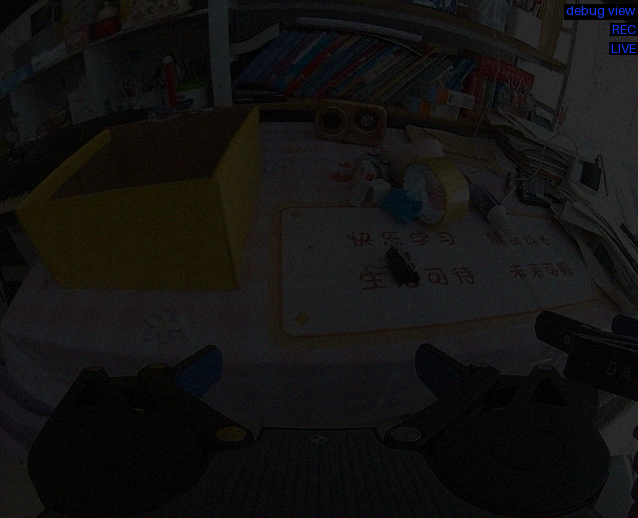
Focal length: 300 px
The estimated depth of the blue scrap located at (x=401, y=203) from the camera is 13.9 inches.
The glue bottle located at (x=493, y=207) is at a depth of 14.4 inches.
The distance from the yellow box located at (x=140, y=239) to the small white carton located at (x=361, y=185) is 10.3 inches.
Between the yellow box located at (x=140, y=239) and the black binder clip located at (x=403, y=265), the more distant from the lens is the black binder clip.
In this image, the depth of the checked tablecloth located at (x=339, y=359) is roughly 9.2 inches.
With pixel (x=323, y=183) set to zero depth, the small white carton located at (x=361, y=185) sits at -2.5 inches.
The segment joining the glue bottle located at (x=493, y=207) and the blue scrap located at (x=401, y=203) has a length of 5.8 inches.
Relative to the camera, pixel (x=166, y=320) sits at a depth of 9.7 inches.
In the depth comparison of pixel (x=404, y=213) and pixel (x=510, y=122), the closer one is pixel (x=404, y=213).
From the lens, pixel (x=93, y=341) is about 8.7 inches away.
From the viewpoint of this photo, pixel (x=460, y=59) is 23.5 inches away.
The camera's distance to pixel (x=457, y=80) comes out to 24.6 inches.
